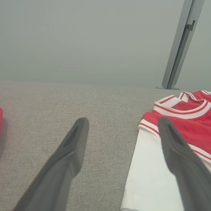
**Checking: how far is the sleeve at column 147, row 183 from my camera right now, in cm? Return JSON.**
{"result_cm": 18.2}

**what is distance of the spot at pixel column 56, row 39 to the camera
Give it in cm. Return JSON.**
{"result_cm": 60.0}

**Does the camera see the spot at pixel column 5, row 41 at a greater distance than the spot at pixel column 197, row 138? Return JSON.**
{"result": true}

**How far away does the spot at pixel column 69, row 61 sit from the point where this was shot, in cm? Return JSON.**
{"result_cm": 64.2}

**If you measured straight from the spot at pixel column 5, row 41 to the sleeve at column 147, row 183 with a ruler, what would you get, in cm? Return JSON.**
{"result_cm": 62.1}

